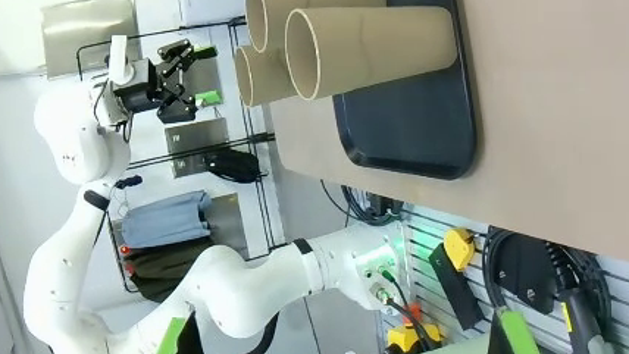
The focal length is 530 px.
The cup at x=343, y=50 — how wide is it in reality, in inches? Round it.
3 in
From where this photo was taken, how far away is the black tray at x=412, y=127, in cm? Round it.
64 cm
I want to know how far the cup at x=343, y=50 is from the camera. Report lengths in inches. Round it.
18 in
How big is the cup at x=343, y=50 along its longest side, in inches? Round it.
7 in
